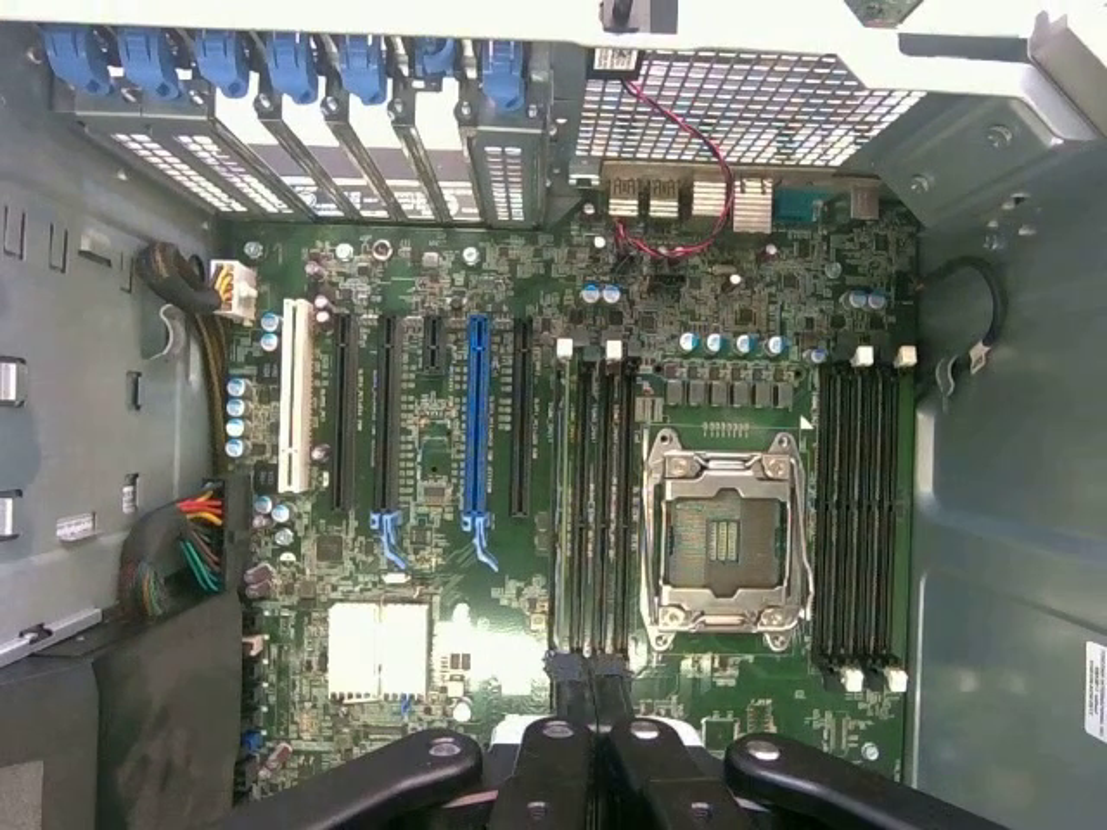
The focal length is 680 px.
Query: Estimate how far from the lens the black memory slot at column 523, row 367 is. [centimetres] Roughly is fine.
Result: 32 cm.
